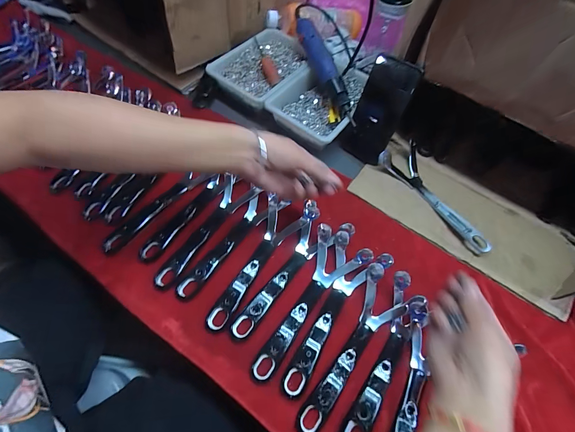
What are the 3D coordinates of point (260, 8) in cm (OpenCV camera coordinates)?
(-5.5, -43.0, 60.7)

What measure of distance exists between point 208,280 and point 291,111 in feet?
1.158

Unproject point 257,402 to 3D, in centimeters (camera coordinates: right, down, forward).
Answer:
(-3.6, 22.6, 35.7)

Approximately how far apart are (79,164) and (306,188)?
252mm

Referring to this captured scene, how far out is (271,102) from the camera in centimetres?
53.5

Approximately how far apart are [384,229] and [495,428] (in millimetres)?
294

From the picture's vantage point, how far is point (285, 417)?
1.142 ft

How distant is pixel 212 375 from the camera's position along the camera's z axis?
14.54 inches

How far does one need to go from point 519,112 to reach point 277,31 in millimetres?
500

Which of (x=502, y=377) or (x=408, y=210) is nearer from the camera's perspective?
(x=502, y=377)

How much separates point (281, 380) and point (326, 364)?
0.202ft

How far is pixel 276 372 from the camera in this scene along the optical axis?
0.368 m

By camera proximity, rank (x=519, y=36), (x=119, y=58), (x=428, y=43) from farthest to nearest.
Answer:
(x=119, y=58), (x=428, y=43), (x=519, y=36)

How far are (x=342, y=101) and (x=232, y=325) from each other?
404 millimetres

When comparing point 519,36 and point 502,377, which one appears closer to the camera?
point 502,377

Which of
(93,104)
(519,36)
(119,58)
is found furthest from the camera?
(119,58)

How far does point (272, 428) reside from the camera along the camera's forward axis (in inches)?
13.58

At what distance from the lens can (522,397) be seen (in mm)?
371

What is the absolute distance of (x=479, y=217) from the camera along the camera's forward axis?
19.64 inches

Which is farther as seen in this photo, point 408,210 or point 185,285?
point 408,210

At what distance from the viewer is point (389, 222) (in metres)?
0.484

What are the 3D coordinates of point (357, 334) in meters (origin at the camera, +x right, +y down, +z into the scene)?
(0.092, 0.157, 0.388)

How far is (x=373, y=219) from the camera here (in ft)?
1.589
